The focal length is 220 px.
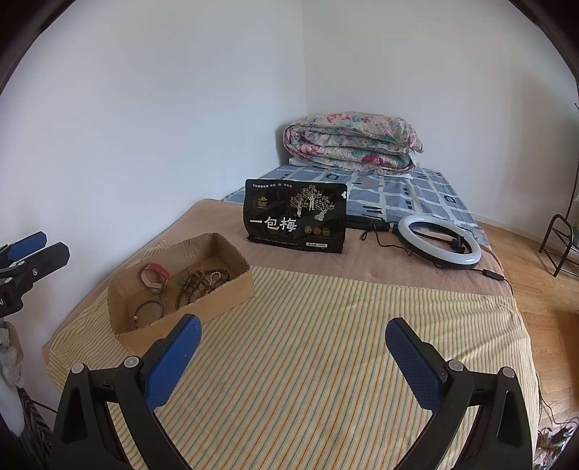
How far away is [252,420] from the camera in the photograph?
21.0cm

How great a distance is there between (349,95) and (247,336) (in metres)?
1.598

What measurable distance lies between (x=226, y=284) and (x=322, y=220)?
246 millimetres

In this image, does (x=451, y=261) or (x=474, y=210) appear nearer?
(x=451, y=261)

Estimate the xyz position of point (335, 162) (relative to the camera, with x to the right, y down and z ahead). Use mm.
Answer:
(239, -475, 1109)

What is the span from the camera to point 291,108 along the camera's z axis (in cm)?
119.5

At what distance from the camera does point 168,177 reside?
23.00 inches

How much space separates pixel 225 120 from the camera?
738mm

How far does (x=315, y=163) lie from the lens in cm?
114.8

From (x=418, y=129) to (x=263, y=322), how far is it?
1570 mm

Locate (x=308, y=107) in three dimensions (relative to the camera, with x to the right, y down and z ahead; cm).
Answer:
(13.2, -106.1, 139.4)

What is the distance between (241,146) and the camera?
879 mm

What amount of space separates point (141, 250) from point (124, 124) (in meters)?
0.354

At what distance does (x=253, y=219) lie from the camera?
1.669ft

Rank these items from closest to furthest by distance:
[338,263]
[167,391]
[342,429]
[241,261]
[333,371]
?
[167,391], [342,429], [333,371], [241,261], [338,263]

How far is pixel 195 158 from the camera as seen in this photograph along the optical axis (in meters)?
0.667

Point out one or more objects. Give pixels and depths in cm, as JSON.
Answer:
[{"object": "cardboard box", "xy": [207, 306], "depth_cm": 31.9}]

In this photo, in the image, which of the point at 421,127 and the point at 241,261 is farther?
the point at 421,127
